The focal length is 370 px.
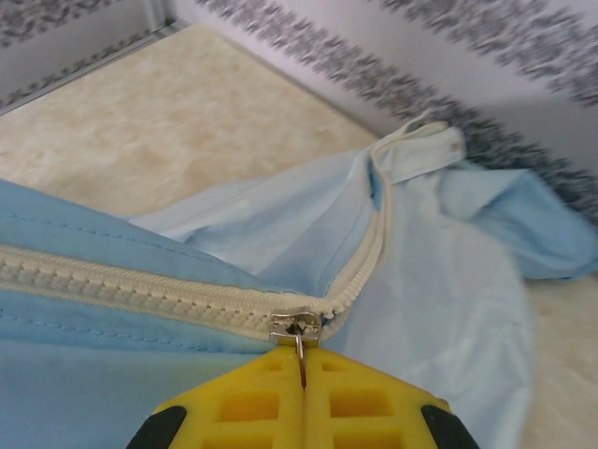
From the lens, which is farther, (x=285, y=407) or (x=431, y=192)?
(x=431, y=192)

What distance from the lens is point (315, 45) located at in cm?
55.2

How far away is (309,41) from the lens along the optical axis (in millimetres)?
556

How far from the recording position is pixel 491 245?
42.2 centimetres

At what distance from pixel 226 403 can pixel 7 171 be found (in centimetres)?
57.4

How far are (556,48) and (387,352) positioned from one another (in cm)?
35.0

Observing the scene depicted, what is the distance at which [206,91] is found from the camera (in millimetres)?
596

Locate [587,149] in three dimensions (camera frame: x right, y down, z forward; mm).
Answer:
(319, -88, 402)

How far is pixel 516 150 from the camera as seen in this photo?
454 millimetres

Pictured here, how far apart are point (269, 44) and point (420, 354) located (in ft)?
1.721

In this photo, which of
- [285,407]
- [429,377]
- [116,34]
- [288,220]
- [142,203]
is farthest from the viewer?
[116,34]

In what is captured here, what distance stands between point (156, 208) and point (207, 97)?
22.0cm

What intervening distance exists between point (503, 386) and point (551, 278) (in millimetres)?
150

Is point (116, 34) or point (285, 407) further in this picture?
point (116, 34)

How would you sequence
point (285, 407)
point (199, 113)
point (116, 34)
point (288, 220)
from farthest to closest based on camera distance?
1. point (116, 34)
2. point (199, 113)
3. point (288, 220)
4. point (285, 407)

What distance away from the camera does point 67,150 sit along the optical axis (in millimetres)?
513

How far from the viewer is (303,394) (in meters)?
0.070

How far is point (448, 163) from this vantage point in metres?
0.436

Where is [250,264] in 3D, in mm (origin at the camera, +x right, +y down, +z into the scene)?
(-52, 38, 394)

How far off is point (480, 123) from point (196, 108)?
1.345 feet

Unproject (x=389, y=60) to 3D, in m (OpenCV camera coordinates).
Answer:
(0.121, -0.225, 0.490)

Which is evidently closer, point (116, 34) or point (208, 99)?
point (208, 99)

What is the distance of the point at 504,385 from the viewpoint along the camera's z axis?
36.2 cm
